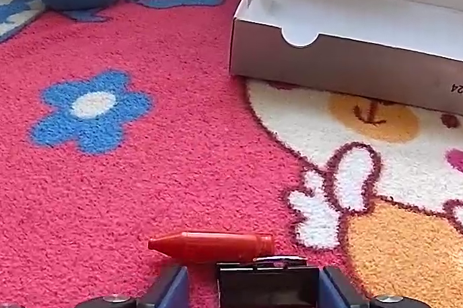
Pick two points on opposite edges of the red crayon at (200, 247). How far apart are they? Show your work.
Real size ≈ 4.4 cm
Edges: (149, 247), (274, 247)
Apparent size = 274 - 149 = 125 px
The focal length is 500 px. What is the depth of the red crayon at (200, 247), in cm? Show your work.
Depth = focal length · real size / apparent size = 500 · 4.4 / 125 = 17.6 cm
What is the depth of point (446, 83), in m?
0.267
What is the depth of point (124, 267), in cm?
17.2
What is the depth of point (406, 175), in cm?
22.9
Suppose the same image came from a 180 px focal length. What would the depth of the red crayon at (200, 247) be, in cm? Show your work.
Depth = focal length · real size / apparent size = 180 · 4.4 / 125 = 6.3 cm
